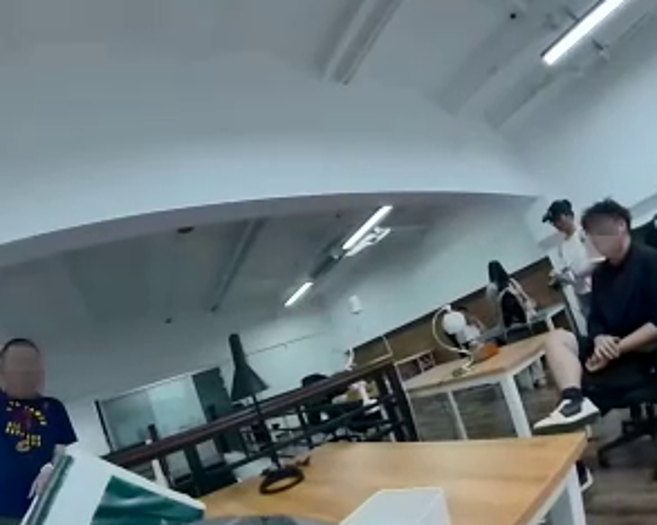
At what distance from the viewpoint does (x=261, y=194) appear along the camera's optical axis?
2101 millimetres

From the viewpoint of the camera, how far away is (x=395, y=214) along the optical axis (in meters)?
5.73

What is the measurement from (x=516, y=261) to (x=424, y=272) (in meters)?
1.67

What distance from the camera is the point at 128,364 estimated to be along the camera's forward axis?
5.26 m

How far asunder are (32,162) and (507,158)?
16.049 ft

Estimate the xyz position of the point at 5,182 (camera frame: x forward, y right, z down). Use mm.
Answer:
(1372, -1681, -548)

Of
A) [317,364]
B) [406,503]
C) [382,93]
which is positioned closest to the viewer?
[406,503]

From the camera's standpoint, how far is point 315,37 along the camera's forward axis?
2863 millimetres

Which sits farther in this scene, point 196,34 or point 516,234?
point 516,234

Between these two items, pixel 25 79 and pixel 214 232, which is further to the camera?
pixel 214 232

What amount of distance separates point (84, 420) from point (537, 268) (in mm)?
7620

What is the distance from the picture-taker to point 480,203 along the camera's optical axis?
3.85 meters

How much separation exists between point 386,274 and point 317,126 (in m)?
4.36

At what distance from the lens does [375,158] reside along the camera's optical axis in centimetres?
286.8

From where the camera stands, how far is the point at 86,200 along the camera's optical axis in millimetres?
1545

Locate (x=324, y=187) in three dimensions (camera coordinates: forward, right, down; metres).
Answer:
(2.396, -0.024, -0.516)

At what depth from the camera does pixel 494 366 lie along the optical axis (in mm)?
1746

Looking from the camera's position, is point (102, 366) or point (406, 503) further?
point (102, 366)

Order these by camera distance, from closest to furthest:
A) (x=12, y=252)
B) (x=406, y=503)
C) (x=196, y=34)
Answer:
(x=406, y=503) < (x=12, y=252) < (x=196, y=34)

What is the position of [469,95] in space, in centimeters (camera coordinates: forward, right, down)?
(382.3, 160.9, -191.2)

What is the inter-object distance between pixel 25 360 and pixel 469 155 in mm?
4247

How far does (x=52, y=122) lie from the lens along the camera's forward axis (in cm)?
167.5

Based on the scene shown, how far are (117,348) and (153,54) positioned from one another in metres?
5.02
